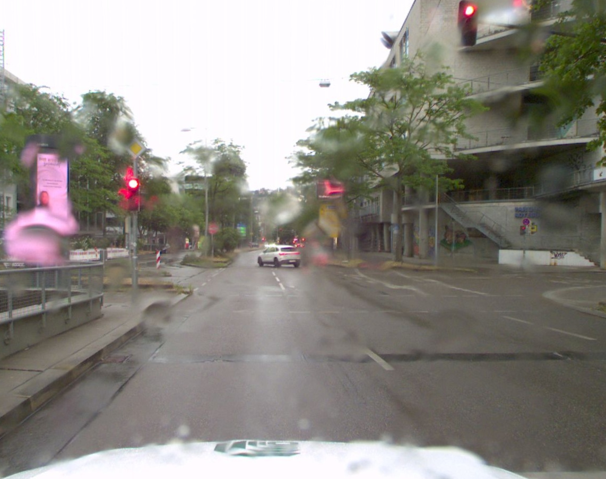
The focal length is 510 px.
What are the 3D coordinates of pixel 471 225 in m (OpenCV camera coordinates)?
(13.06, -1.05, 42.37)

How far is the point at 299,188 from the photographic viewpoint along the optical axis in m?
44.6

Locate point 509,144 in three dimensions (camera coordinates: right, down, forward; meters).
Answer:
(15.05, -6.92, 40.16)

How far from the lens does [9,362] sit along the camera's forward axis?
5.93m

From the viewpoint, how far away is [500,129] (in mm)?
43437

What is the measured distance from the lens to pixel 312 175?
49308 mm

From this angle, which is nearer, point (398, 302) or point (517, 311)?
point (517, 311)

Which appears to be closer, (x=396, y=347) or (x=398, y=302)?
(x=396, y=347)

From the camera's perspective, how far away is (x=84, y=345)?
7093mm

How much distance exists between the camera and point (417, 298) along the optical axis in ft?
52.3

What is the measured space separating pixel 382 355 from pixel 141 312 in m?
5.57

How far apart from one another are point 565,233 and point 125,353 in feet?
126

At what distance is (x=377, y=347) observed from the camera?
7936 millimetres

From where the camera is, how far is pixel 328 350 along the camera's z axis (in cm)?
780

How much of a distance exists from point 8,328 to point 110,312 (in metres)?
4.24

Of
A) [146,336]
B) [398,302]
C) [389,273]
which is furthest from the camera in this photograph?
[389,273]

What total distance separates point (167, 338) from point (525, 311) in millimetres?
8446

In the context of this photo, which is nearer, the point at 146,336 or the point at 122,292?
the point at 146,336

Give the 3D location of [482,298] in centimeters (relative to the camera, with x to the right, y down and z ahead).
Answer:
(518, 174, 1579)

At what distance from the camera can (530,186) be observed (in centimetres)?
4080

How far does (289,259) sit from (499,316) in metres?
25.4

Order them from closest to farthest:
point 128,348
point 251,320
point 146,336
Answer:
point 128,348, point 146,336, point 251,320

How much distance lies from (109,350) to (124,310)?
12.2 feet
